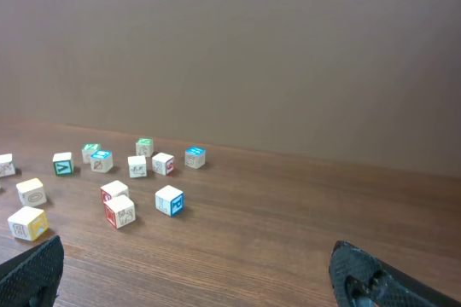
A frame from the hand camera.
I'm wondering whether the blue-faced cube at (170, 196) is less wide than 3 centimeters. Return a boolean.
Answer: False
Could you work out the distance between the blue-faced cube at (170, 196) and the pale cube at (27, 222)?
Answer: Approximately 18 centimeters.
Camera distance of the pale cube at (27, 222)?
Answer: About 34 centimeters from the camera.
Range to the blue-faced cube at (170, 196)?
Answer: About 40 centimeters.
